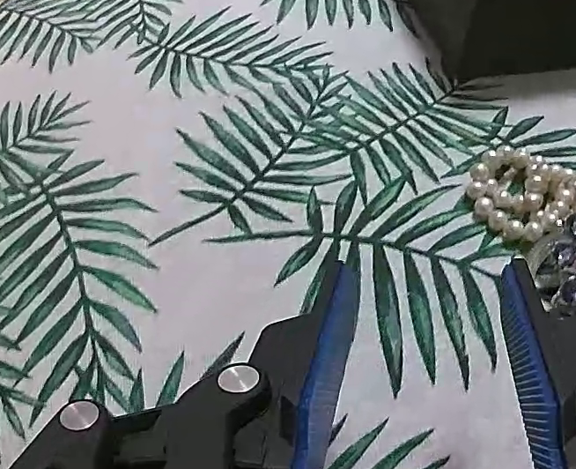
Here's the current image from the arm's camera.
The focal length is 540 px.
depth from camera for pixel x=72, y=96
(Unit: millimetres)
About 258 mm.
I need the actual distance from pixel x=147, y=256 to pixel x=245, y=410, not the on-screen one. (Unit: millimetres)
About 128 mm.
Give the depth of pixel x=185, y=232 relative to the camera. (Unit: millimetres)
About 208 mm.
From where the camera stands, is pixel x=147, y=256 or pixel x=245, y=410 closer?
Pixel x=245, y=410.
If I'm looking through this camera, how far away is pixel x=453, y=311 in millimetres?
About 183 mm.
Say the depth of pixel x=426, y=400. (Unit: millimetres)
About 164 mm.
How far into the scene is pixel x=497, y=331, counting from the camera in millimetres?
About 177 mm.
